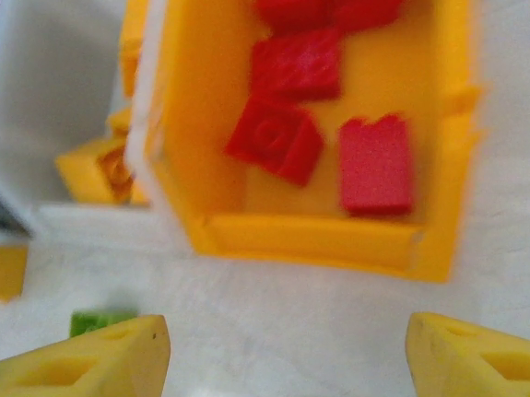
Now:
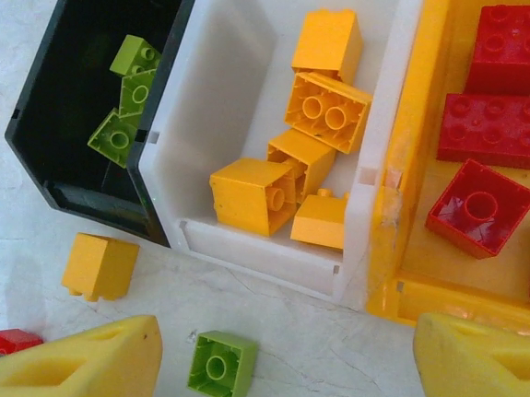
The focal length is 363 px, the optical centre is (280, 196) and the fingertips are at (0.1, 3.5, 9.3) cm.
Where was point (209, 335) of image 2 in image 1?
[83, 312]
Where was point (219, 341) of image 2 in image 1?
[90, 314]
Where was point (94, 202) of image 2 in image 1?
out of view
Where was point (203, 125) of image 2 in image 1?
[38, 114]
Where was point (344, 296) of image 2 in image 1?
[174, 242]
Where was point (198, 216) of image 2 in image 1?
[48, 200]
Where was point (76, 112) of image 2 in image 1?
out of view
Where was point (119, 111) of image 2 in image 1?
out of view
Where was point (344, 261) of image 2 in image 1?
[154, 206]
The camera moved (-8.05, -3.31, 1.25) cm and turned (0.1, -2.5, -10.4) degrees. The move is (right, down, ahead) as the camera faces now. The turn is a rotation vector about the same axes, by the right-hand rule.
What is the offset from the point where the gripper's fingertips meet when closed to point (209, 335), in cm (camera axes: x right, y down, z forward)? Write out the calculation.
In image 1: (83, 312)
Lens distortion: small
Without the rotation = (83, 312) rotated by (-0.1, 2.5, 10.4) degrees = (86, 275)
Parallax in x = 86 - 209 = -123 px
Pixels from centre = 86 - 280 = -194 px
Depth = (focal length * move right - pixels from centre * move ahead) / parallax = (363 * (-8.05) - (-194) * 1.25) / (-123) = (-2922.15 - (-242.5)) / (-123) = -2679.65 / (-123) = 21.8 cm
Right of the camera = (x - centre x) * depth / focal length = (209 - 280) * 21.8 / 363 = -4.3 cm
Down from the camera = (y - centre y) * depth / focal length = (335 - 196) * 21.8 / 363 = 8.3 cm
From the fingertips = (right, down, depth) - fingertips = (-4.3, 8.3, 21.8) - (0.1, 3.5, 9.3) = (-4.4, 4.8, 12.5) cm
Between the fingers? no
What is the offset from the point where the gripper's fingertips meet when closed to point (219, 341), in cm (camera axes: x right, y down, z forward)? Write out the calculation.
In image 1: (90, 314)
Lens distortion: small
Without the rotation = (90, 314) rotated by (-0.1, 2.5, 10.4) degrees = (92, 278)
Parallax in x = 92 - 219 = -127 px
Pixels from centre = 92 - 280 = -188 px
Depth = (focal length * move right - pixels from centre * move ahead) / parallax = (363 * (-8.05) - (-188) * 1.25) / (-127) = (-2922.15 - (-235)) / (-127) = -2687.15 / (-127) = 21.2 cm
Right of the camera = (x - centre x) * depth / focal length = (219 - 280) * 21.2 / 363 = -3.6 cm
Down from the camera = (y - centre y) * depth / focal length = (341 - 196) * 21.2 / 363 = 8.5 cm
From the fingertips = (right, down, depth) - fingertips = (-3.6, 8.5, 21.2) - (0.1, 3.5, 9.3) = (-3.7, 5.0, 11.9) cm
Between the fingers? no
